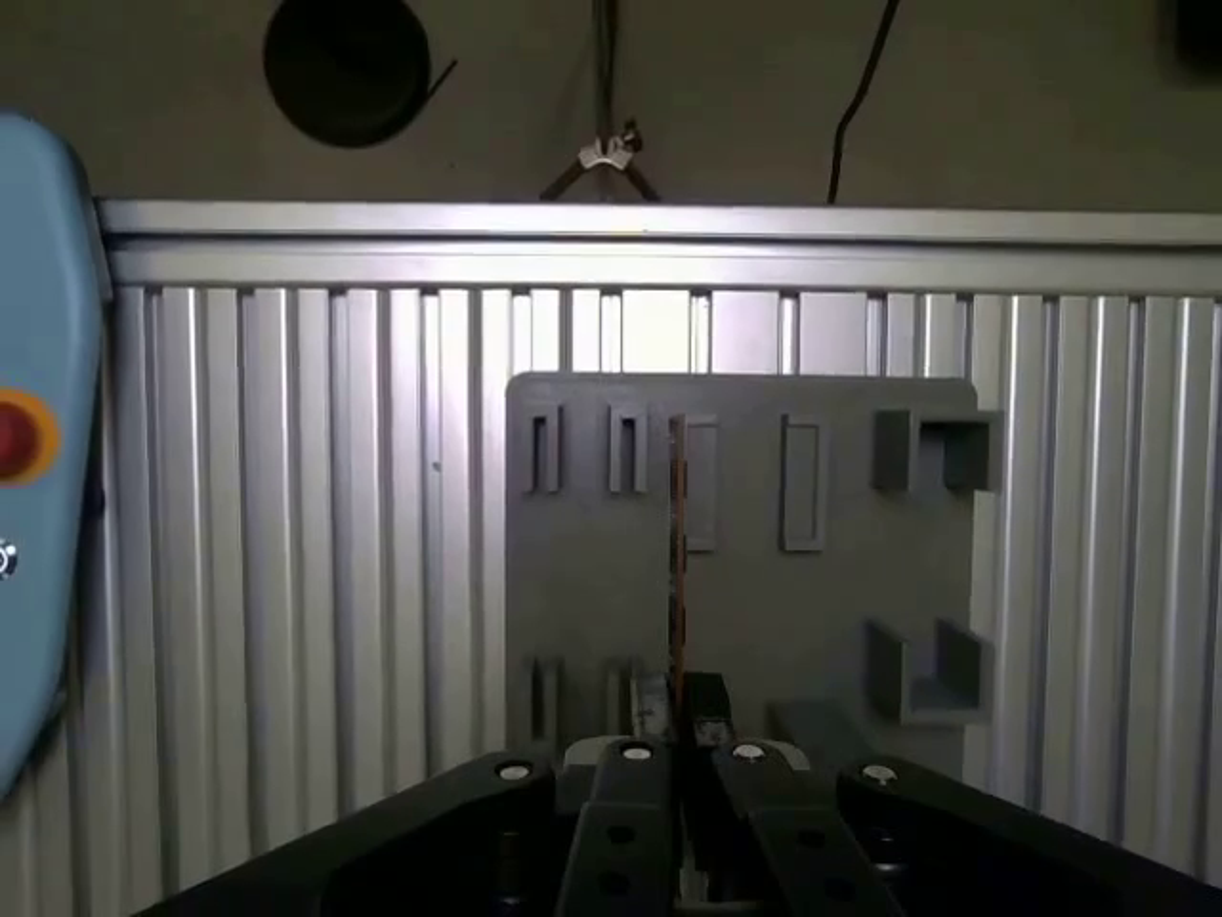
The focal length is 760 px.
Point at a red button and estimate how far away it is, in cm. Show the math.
Position in the image: (20, 430)
Opposite edges: (20, 407), (20, 474)
Size in the image = 474 − 407 = 67 px
Physical size ≈ 2.6 cm
Distance from the camera = focal length × physical size ÷ size in the image = 760 × 2.6 ÷ 67 = 29.5 cm
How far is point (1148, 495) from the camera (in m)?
0.343
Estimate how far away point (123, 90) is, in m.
1.119
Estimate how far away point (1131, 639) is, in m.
0.347
